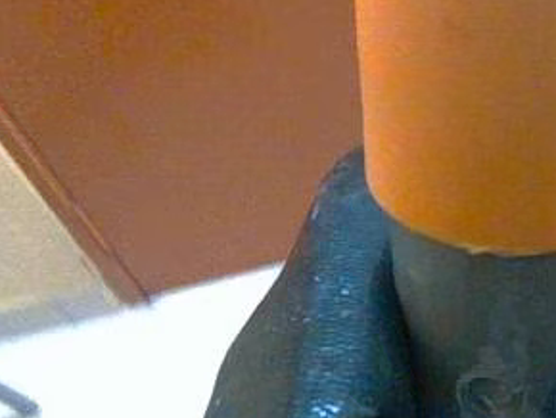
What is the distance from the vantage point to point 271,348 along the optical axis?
0.064 m

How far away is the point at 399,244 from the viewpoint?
6.4 centimetres

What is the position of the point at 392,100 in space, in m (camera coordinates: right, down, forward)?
(0.008, -0.008, 0.057)

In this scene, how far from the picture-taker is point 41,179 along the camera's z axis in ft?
4.003

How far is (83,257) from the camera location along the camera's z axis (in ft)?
4.315

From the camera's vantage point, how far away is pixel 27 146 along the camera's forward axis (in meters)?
1.182

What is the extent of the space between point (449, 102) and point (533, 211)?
0.010 meters

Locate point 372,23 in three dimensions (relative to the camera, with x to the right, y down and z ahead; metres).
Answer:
(0.007, -0.014, 0.057)

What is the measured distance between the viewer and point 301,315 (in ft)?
0.214

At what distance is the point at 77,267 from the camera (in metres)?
1.332

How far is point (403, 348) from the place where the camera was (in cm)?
6.8

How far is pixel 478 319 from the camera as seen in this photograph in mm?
61

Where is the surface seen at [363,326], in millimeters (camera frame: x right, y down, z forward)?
(7, 10, 64)
